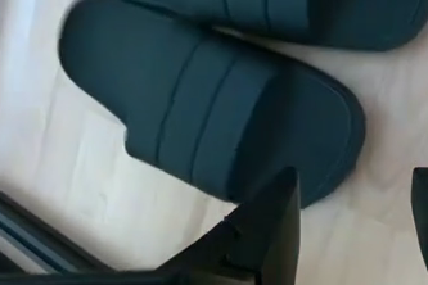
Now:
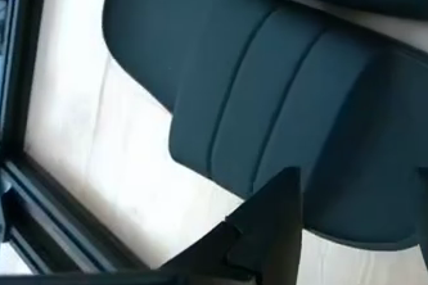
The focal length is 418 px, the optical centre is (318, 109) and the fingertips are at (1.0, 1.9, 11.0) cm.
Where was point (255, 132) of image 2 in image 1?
[192, 131]
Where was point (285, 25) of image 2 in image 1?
[213, 49]
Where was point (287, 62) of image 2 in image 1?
[215, 78]
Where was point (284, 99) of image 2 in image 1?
[213, 105]
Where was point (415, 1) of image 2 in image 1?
[305, 31]
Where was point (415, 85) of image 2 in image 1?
[307, 93]
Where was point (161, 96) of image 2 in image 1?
[114, 109]
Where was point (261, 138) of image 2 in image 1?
[197, 135]
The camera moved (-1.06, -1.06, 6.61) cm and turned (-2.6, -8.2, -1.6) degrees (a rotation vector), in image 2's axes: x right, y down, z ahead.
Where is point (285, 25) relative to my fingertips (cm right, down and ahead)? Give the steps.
In image 1: (213, 49)
Lens distortion: small
With the camera's turn undone = (213, 49) rotated by (2.6, 8.2, 1.6) degrees = (276, 29)
Shift in x = 276 - 285 = -9 px, too small to triangulate
Depth ≈ 16.9 cm
Right of the camera = (x - centre x) × depth / focal length = (285 - 318) × 16.9 / 418 = -1.3 cm
Down from the camera = (y - centre y) × depth / focal length = (25 - 109) × 16.9 / 418 = -3.4 cm
Offset = (right, down, depth) - fingertips = (-1.3, -3.4, 16.9) - (1.0, 1.9, 11.0) = (-2.3, -5.3, 5.9) cm
Between the fingers? no
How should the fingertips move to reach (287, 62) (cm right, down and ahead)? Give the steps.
In image 1: (215, 78)
Lens distortion: small
With the camera's turn undone = (215, 78) rotated by (2.6, 8.2, 1.6) degrees = (278, 58)
Shift in x = 278 - 287 = -9 px, too small to triangulate
Depth ≈ 16.4 cm
Right of the camera = (x - centre x) × depth / focal length = (287 - 318) × 16.4 / 418 = -1.2 cm
Down from the camera = (y - centre y) × depth / focal length = (62 - 109) × 16.4 / 418 = -1.8 cm
Offset = (right, down, depth) - fingertips = (-1.2, -1.8, 16.4) - (1.0, 1.9, 11.0) = (-2.2, -3.7, 5.4) cm
Between the fingers? no
